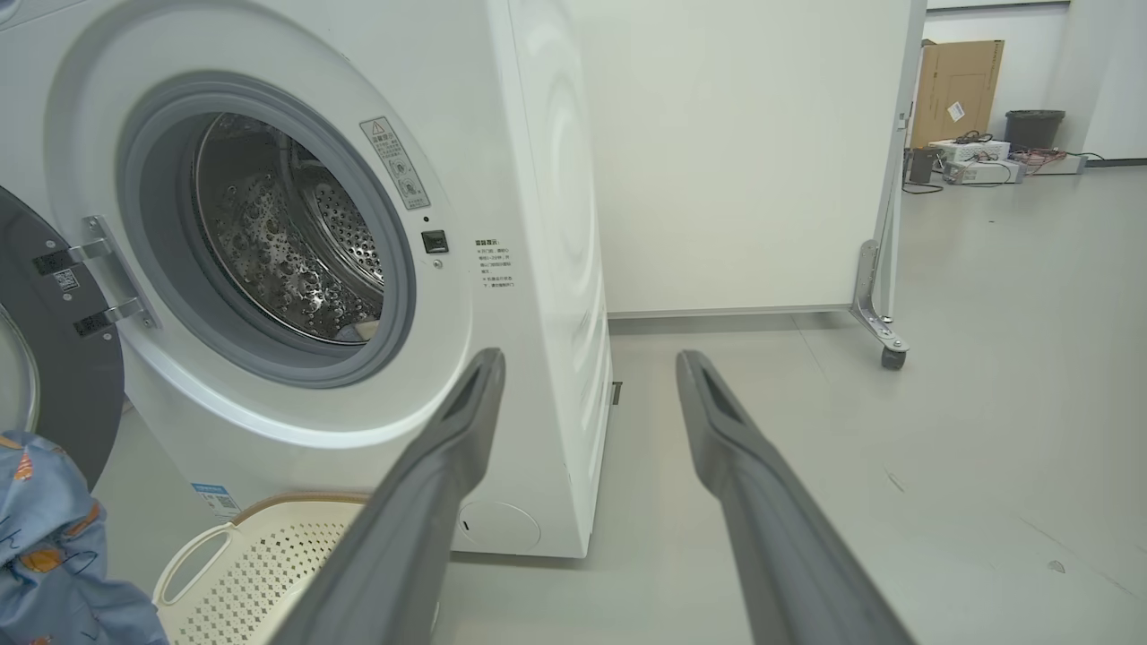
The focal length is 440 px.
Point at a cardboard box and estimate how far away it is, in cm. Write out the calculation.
Pixel: (953, 89)
Opposite edges: (949, 139), (964, 41)
Size in pixels = √((964 - 949)² + (139 - 41)²) = 99 px
Physical size ≈ 47.4 cm
Distance = focal length × physical size / size in pixels = 440 × 47.4 / 99 = 210.7 cm
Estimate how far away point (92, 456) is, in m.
0.426
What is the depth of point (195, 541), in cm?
50.2
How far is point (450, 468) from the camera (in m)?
0.074
